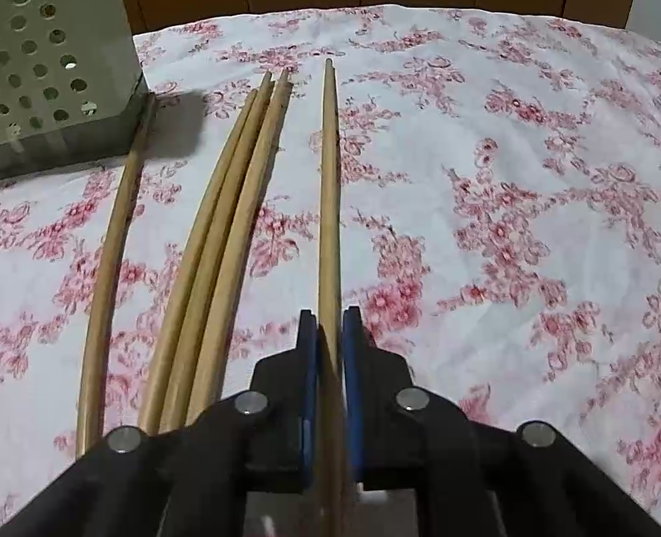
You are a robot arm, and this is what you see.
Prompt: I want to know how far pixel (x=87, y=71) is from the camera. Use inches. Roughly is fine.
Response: 6 in

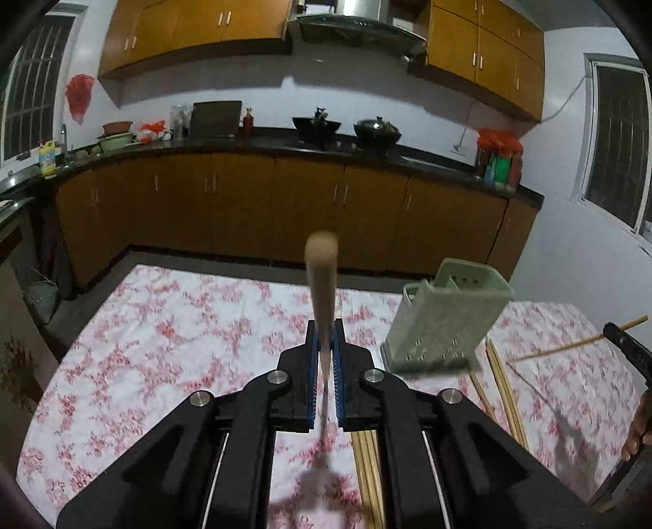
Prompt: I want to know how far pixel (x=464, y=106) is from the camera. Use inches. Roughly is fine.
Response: 61 in

